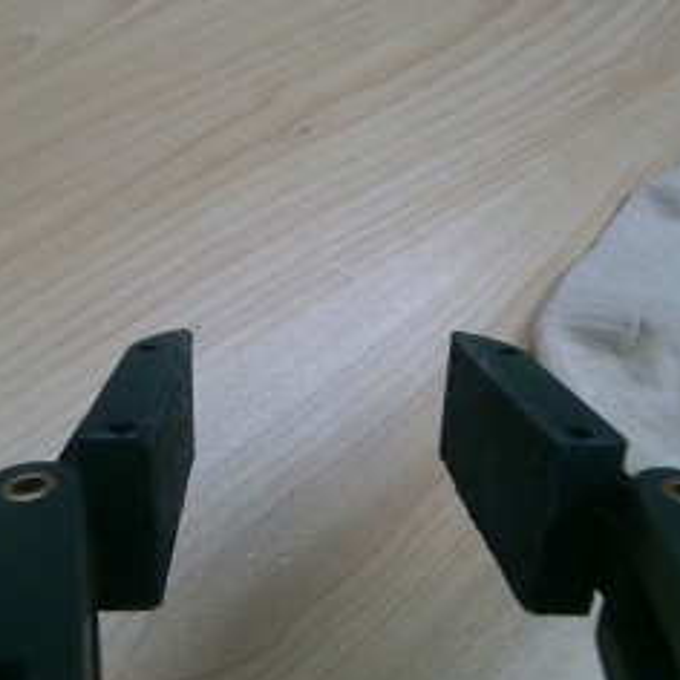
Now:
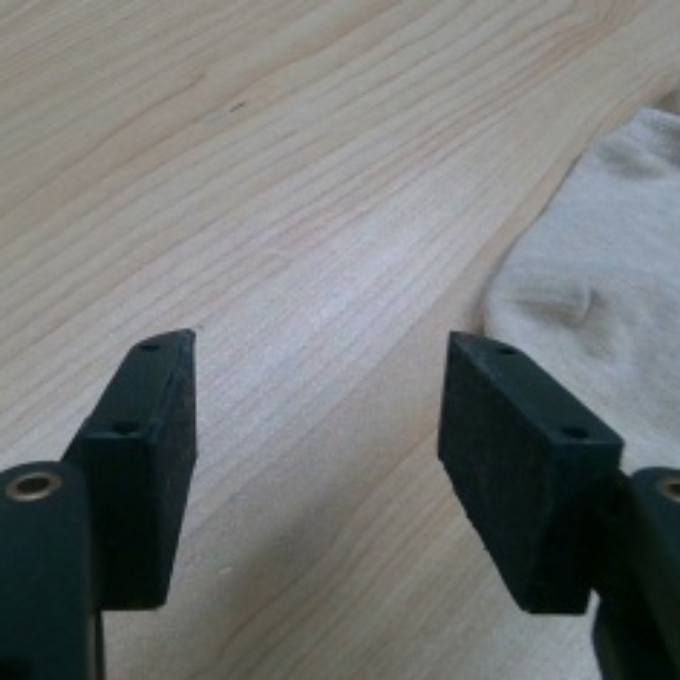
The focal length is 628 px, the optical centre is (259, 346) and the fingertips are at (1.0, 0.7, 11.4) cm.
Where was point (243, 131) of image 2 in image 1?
[308, 153]
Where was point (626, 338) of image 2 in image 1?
[672, 368]
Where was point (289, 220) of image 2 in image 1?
[351, 239]
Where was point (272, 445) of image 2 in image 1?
[331, 446]
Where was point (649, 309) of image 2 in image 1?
out of view
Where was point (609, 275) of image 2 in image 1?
[657, 307]
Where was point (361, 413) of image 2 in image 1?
[416, 422]
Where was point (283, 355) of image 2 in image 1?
[343, 364]
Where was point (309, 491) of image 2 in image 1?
[366, 491]
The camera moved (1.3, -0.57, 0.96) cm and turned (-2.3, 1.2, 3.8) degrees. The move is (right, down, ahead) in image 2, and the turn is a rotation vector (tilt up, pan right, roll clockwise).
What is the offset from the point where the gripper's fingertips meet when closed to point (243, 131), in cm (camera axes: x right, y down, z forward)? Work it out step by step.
Match in image 1: (308, 153)
Lens distortion: small
Corrected for the turn = (308, 153) rotated by (2.3, -1.2, -3.8) degrees = (281, 123)
Parallax in x = 281 - 243 = 38 px
Pixels from centre = 281 - 259 = 22 px
Depth = (focal length * move right - pixels from centre * move ahead) / parallax = (628 * 1.3 - 22 * 0.96) / 38 = (816.4 - 21.12) / 38 = 795.28 / 38 = 20.9 cm
Right of the camera = (x - centre x) * depth / focal length = (243 - 259) * 20.9 / 628 = -0.5 cm
Down from the camera = (y - centre y) * depth / focal length = (131 - 346) * 20.9 / 628 = -7.2 cm
Offset = (right, down, depth) - fingertips = (-0.5, -7.2, 20.9) - (1.0, 0.7, 11.4) = (-1.5, -7.9, 9.5) cm
Is that point where the fingertips would close? no
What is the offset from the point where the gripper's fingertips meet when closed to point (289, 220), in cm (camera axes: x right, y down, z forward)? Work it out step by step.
Match in image 1: (351, 239)
Lens distortion: small
Corrected for the turn = (351, 239) rotated by (2.3, -1.2, -3.8) degrees = (330, 208)
Parallax in x = 330 - 289 = 41 px
Pixels from centre = 330 - 259 = 71 px
Depth = (focal length * move right - pixels from centre * move ahead) / parallax = (628 * 1.3 - 71 * 0.96) / 41 = (816.4 - 68.16) / 41 = 748.24 / 41 = 18.2 cm
Right of the camera = (x - centre x) * depth / focal length = (289 - 259) * 18.2 / 628 = 0.9 cm
Down from the camera = (y - centre y) * depth / focal length = (220 - 346) * 18.2 / 628 = -3.7 cm
Offset = (right, down, depth) - fingertips = (0.9, -3.7, 18.2) - (1.0, 0.7, 11.4) = (-0.1, -4.4, 6.8) cm
Is that point where the fingertips would close? no
